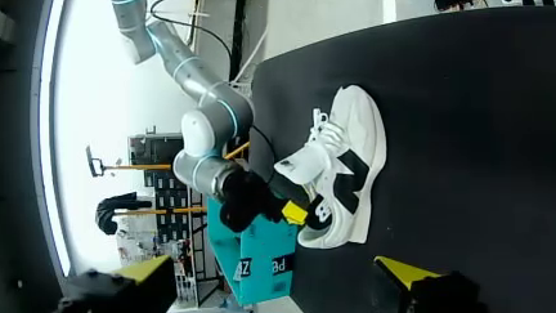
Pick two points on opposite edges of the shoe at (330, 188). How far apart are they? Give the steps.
True span ~ 24.4 cm
Endpoints: (330, 108), (330, 247)
Apparent span = 247 - 108 = 139 px
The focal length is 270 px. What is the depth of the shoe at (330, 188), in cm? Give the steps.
Depth = focal length * true span / apparent span = 270 * 24.4 / 139 = 47.4 cm
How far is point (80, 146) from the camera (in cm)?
274.3
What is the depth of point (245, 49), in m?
3.327
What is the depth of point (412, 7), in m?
1.067
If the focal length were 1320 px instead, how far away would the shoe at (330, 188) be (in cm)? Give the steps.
Depth = focal length * true span / apparent span = 1320 * 24.4 / 139 = 231.7 cm
